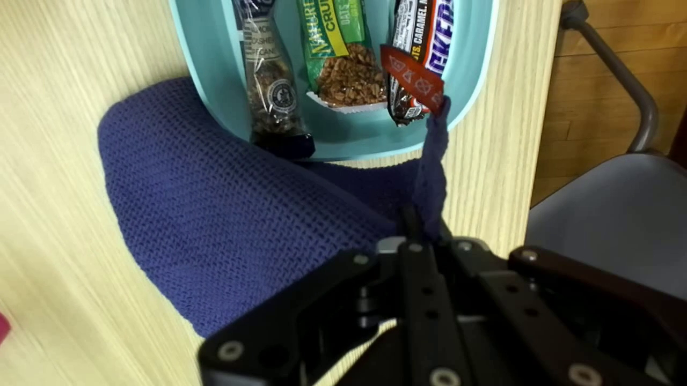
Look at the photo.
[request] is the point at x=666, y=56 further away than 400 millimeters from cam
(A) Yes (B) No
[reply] A
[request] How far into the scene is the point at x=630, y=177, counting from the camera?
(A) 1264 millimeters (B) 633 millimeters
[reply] B
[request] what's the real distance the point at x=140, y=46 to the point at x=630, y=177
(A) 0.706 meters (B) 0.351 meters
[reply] A
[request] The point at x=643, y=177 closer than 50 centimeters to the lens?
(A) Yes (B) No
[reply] B
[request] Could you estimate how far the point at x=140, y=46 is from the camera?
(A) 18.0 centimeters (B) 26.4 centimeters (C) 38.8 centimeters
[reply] B
